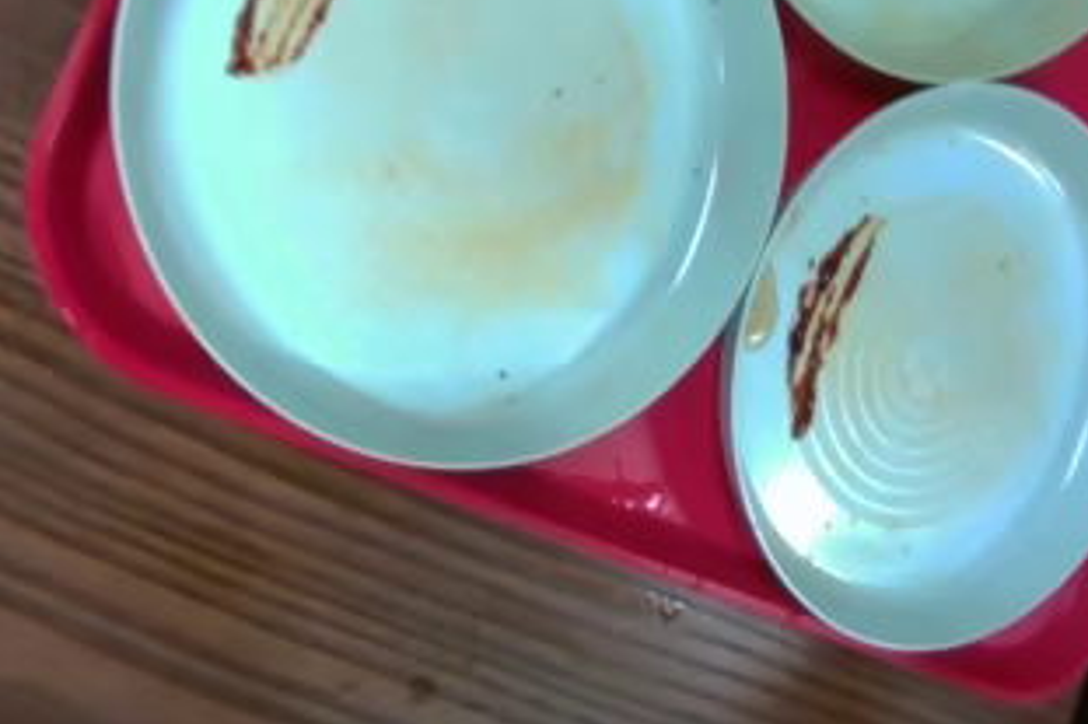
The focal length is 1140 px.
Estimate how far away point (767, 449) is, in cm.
35.7
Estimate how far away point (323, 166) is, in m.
0.293
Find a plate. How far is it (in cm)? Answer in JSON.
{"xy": [946, 337], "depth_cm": 38.4}
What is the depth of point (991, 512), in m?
0.402
